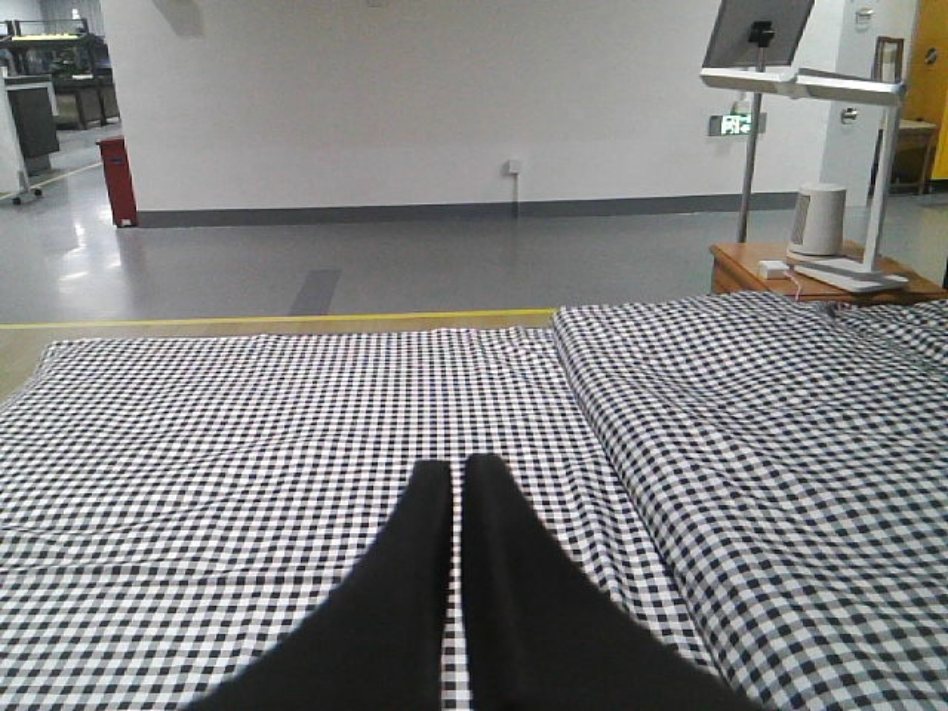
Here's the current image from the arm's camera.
Question: Looking at this picture, how long is the white cylinder located at x=821, y=200?
Answer: The maximum extent of the white cylinder located at x=821, y=200 is roughly 0.6 ft.

Question: Checking: how far is the white cylinder located at x=821, y=200 from my camera right now?
Answer: The photo places the white cylinder located at x=821, y=200 at a depth of 5.9 ft.

